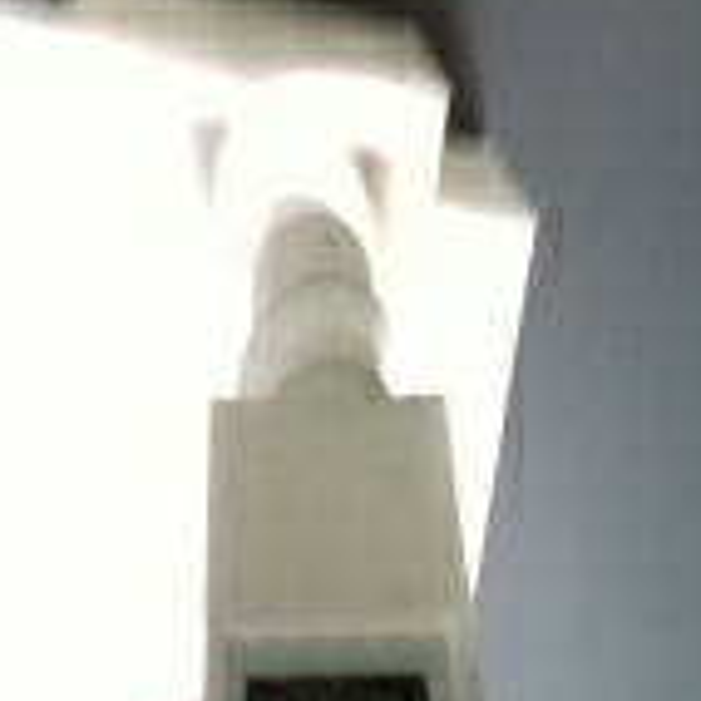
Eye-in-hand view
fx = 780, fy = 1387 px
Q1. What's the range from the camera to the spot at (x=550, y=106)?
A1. 7.3 inches.

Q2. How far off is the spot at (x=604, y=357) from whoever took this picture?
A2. 8.1 inches.

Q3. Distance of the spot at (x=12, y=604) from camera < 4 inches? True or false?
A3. False.

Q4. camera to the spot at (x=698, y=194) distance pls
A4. 7.8 inches.

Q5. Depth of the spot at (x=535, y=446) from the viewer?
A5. 8.2 inches.

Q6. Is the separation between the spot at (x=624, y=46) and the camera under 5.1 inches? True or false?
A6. False.

